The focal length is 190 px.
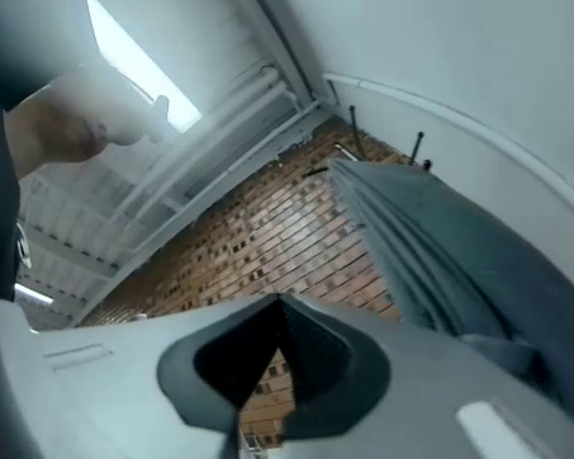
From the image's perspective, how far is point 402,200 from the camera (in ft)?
1.014

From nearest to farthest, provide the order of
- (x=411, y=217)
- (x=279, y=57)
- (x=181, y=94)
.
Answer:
1. (x=411, y=217)
2. (x=181, y=94)
3. (x=279, y=57)

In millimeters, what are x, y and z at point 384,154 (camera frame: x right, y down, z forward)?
(581, -430, 1006)

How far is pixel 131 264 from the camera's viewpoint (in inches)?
74.27

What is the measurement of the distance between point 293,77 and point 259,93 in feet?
1.013

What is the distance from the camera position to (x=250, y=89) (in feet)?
3.839

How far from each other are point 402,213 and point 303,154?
3.795ft

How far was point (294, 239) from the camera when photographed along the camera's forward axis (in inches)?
42.17

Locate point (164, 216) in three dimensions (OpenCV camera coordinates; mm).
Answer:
(-1333, -113, 1872)

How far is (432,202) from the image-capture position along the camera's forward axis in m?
0.268

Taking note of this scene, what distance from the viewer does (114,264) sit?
2.125 m

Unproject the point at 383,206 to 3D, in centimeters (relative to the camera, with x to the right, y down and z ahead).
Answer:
(17.8, -4.0, 33.3)

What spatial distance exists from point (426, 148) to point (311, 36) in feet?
2.946

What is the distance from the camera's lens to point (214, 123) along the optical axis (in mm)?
1260

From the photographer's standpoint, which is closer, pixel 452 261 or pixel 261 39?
pixel 452 261

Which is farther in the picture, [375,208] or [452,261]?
[375,208]

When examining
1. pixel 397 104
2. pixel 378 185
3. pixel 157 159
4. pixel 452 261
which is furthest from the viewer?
pixel 157 159

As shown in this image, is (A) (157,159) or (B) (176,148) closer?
(B) (176,148)

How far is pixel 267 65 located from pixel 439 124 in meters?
1.418

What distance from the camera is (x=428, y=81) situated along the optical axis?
45.1 cm

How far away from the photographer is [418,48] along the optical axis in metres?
0.378

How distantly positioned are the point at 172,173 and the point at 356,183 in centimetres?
158.8

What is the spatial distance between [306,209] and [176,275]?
3.820ft
